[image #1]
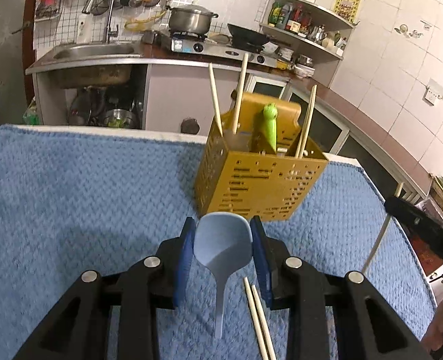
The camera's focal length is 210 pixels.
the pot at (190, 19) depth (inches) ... 34.9
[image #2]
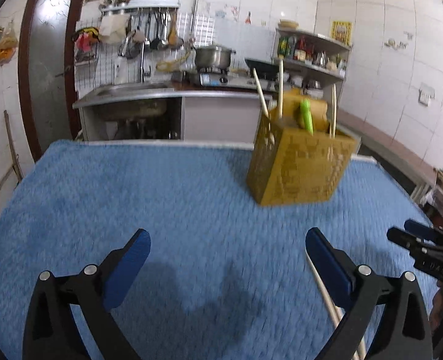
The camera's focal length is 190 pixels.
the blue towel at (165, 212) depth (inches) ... 10.0
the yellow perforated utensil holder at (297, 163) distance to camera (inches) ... 9.8
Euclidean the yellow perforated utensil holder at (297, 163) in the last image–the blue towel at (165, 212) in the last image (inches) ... 7.7
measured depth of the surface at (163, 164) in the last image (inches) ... 13.7
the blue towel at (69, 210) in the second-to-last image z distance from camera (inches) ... 9.3
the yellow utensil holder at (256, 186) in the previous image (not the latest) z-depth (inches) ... 10.2
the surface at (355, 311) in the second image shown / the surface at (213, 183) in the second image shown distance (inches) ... 11.4
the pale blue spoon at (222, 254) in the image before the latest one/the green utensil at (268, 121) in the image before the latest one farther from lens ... green utensil
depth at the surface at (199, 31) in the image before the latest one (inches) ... 37.9
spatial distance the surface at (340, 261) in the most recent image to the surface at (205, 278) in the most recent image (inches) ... 6.0
